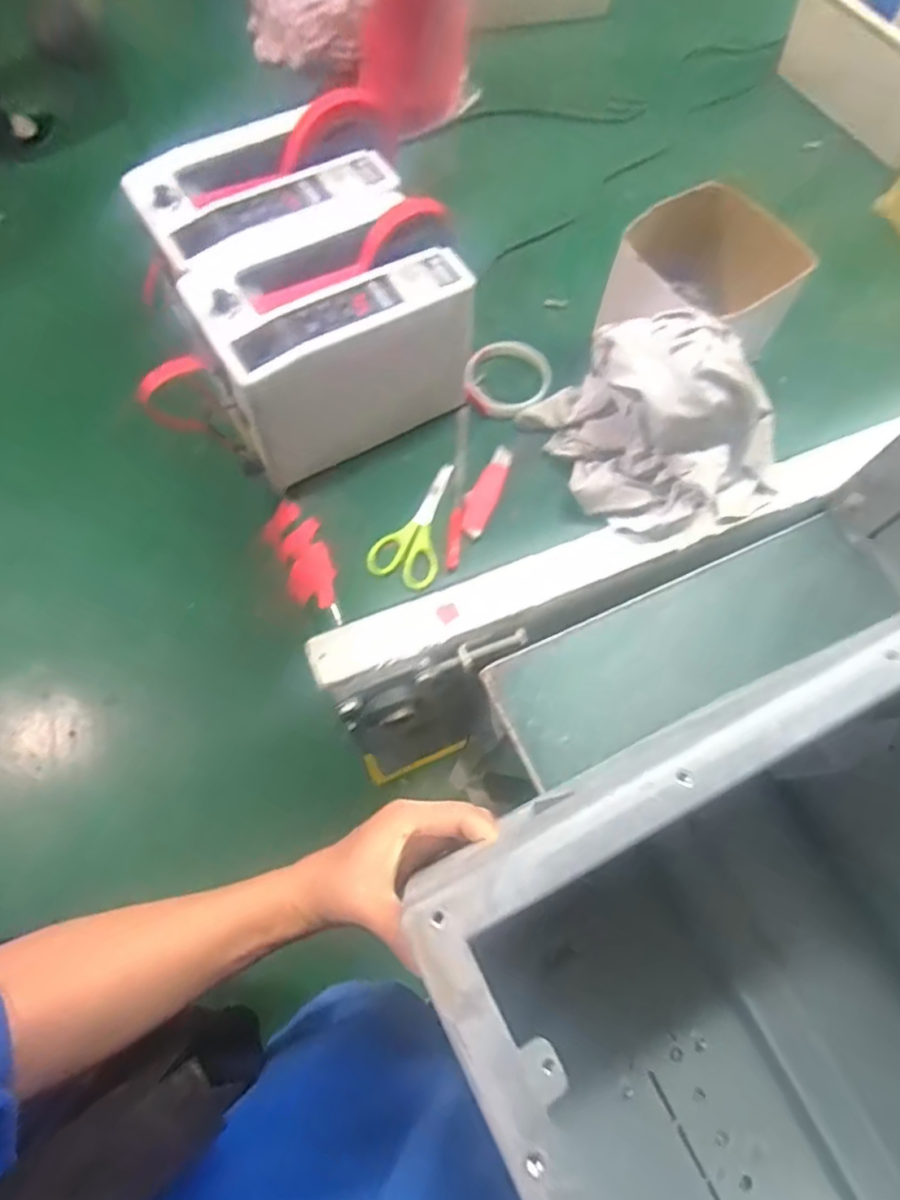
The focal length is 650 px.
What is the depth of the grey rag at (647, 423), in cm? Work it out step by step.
Edges: (599, 329), (735, 522)
Actual span parallel to the image plane ≈ 21.1 cm
Span in the image = √((735 - 599)² + (522 - 329)²) = 236 px
Depth = focal length × actual span / span in the image = 650 × 21.1 / 236 = 58.1 cm
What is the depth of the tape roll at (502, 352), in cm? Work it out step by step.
Edges: (463, 381), (551, 381)
Actual span parallel to the image plane ≈ 8.9 cm
Span in the image = 551 - 463 = 88 px
Depth = focal length × actual span / span in the image = 650 × 8.9 / 88 = 65.7 cm
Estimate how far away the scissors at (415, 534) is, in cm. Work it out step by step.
Edges: (453, 469), (366, 568)
Actual span parallel to the image plane ≈ 12.2 cm
Span in the image = √((453 - 366)² + (568 - 469)²) = 132 px
Depth = focal length × actual span / span in the image = 650 × 12.2 / 132 = 60.1 cm
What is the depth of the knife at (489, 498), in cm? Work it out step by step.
Edges: (507, 448), (464, 535)
Actual span parallel to the image plane ≈ 9.1 cm
Span in the image = √((507 - 464)² + (535 - 448)²) = 97 px
Depth = focal length × actual span / span in the image = 650 × 9.1 / 97 = 61.0 cm
